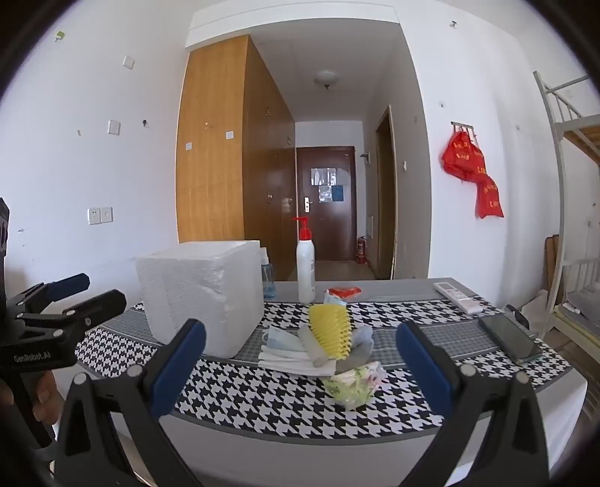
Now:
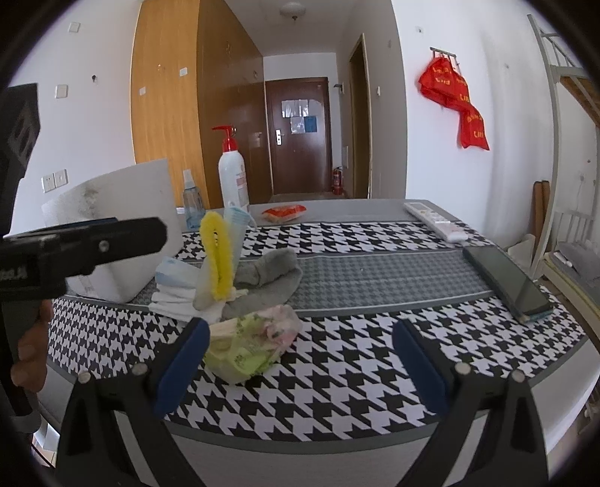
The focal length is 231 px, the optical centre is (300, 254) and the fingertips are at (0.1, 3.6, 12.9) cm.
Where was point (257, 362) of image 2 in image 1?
[365, 395]
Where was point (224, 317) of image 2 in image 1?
[336, 370]
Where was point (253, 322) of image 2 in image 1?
[365, 371]
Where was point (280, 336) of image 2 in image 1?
[376, 380]
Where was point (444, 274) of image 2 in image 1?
[465, 338]
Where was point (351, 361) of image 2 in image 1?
[415, 392]
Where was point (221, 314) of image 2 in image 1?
[335, 369]
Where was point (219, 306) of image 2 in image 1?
[332, 364]
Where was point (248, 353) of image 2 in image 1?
[361, 390]
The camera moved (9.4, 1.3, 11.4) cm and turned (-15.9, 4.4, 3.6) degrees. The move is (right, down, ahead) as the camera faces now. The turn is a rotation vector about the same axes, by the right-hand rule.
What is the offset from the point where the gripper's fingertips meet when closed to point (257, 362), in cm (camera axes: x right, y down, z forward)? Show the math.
Same point in image 1: (365, 395)
Lens distortion: too large to triangulate
Estimated depth ≈ 14.8 cm
Right of the camera ≈ -3.0 cm
Down from the camera ≈ 7.6 cm
Offset = (right, down, depth) − fingertips = (-3.0, 7.6, 14.8) − (0.1, 3.6, 12.9) = (-3.1, 4.0, 1.9) cm
Between the fingers? no
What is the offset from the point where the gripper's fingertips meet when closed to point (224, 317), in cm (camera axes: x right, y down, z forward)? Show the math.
Same point in image 1: (336, 370)
Lens distortion: too large to triangulate
Estimated depth ≈ 18.0 cm
Right of the camera ≈ -6.3 cm
Down from the camera ≈ 5.2 cm
Offset = (right, down, depth) − fingertips = (-6.3, 5.2, 18.0) − (0.1, 3.6, 12.9) = (-6.4, 1.6, 5.1) cm
Between the fingers? no
